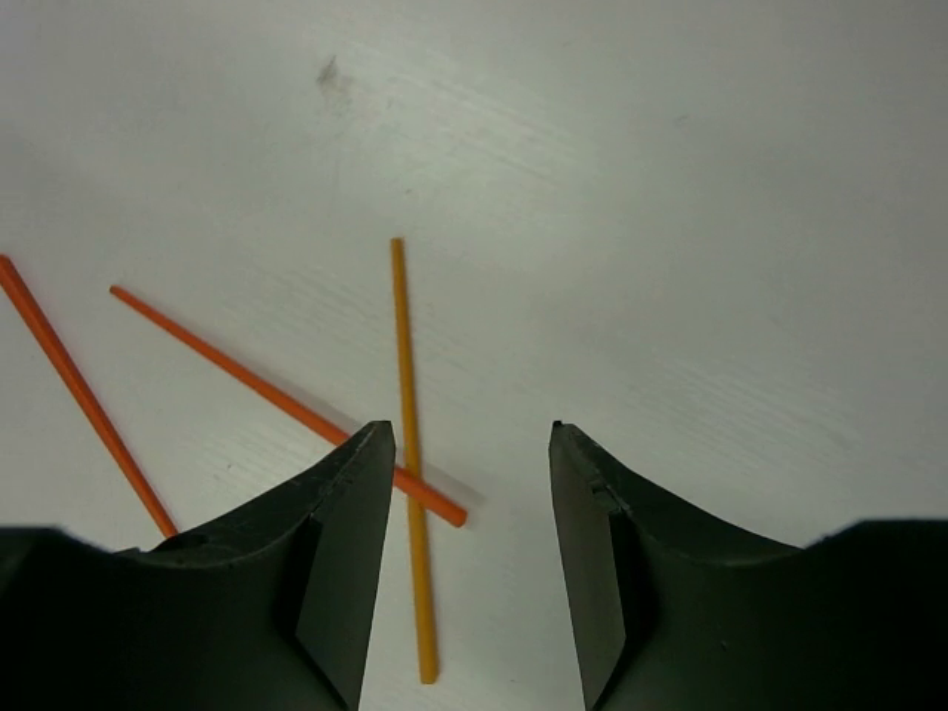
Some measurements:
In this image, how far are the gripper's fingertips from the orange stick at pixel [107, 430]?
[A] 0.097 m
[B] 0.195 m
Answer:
[B] 0.195 m
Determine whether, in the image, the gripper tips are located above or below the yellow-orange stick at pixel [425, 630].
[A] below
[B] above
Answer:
[B] above
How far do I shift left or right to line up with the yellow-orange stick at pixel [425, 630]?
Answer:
0.018 m to the left
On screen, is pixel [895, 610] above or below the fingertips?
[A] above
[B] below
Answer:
[B] below
